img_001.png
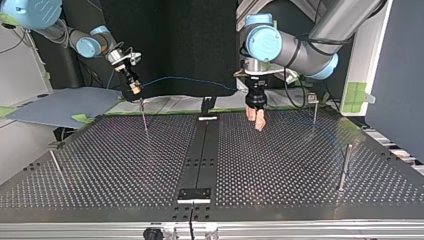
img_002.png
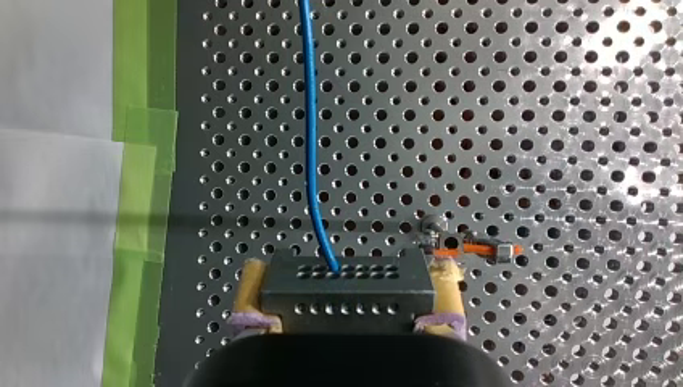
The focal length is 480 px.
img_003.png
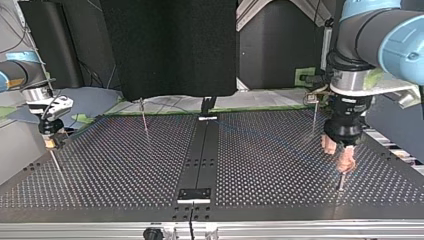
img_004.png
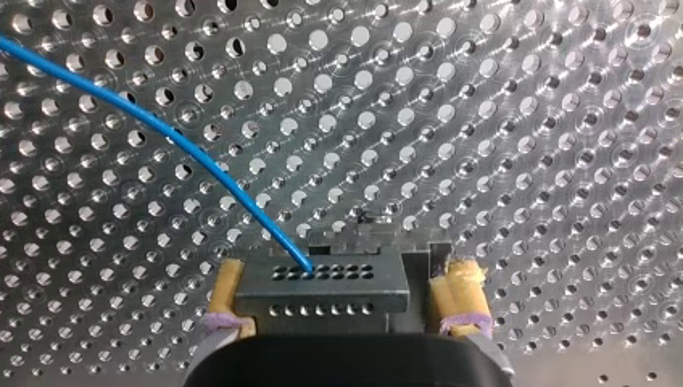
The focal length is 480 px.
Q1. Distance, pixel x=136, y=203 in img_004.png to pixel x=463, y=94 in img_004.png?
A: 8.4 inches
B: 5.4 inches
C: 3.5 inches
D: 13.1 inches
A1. A

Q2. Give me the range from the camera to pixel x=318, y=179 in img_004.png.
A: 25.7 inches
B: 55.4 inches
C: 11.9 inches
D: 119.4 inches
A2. C

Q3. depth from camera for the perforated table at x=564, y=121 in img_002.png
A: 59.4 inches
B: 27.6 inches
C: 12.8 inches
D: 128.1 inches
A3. C

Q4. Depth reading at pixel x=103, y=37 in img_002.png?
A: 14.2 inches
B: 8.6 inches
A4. A

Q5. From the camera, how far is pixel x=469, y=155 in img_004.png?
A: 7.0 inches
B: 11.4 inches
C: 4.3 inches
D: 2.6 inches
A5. B

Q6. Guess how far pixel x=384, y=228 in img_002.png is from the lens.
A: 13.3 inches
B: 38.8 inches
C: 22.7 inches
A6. A

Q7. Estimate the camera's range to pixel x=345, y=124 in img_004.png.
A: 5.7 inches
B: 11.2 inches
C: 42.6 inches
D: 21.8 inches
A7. B

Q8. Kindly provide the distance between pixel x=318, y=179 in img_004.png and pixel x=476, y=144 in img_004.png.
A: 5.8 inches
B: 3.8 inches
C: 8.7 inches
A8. B

